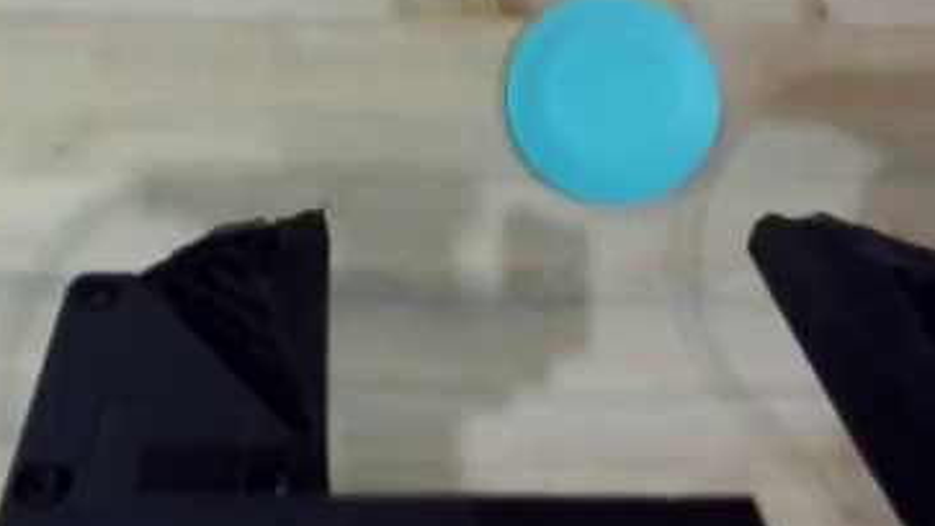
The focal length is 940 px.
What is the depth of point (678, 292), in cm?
50.1
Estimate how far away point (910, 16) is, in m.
0.516
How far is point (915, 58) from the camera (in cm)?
51.5
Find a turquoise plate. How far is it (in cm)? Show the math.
Location: (611, 101)
Edges: (503, 100), (719, 100)
Span in the image = 719 - 503 = 216 px
Actual span ≈ 11.6 cm
Depth = focal length × actual span / span in the image = 940 × 11.6 / 216 = 50.5 cm
